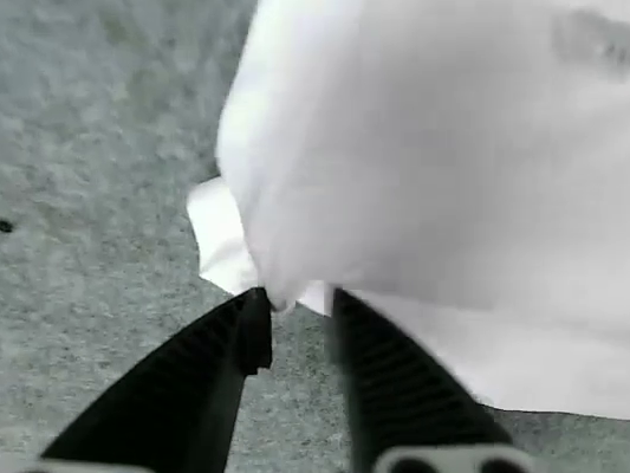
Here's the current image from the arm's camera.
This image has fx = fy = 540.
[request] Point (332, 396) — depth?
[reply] 0.228 metres
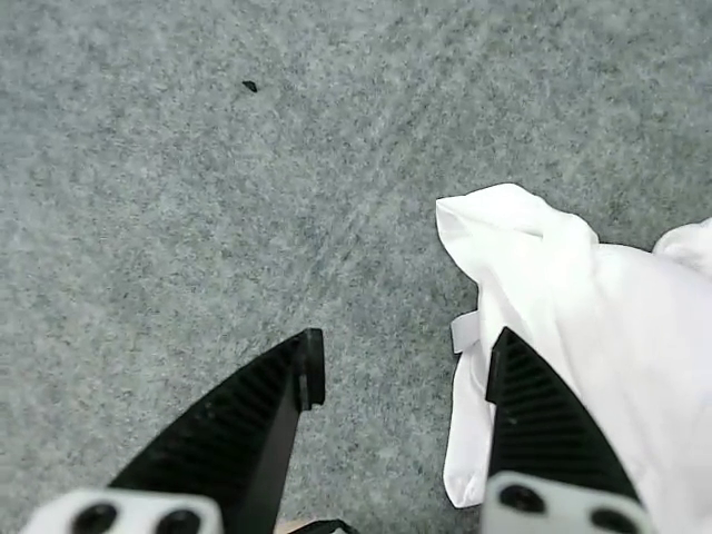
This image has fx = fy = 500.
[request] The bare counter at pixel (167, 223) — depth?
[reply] 0.214 metres
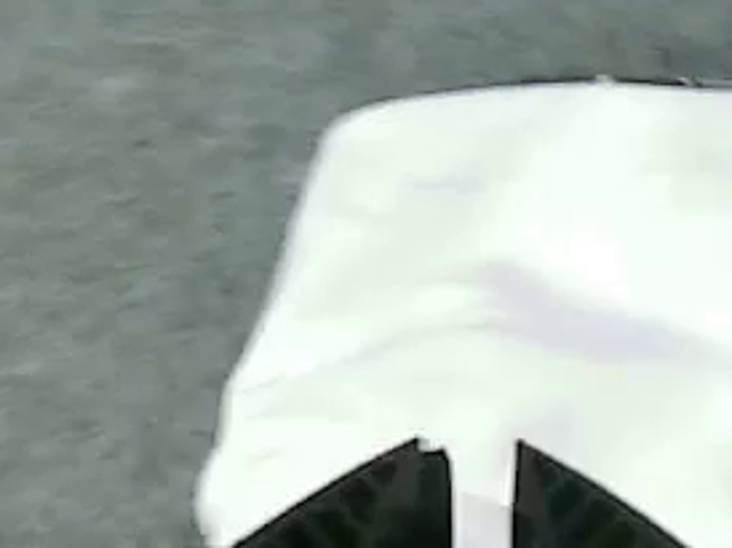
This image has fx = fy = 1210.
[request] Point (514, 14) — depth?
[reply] 0.392 metres
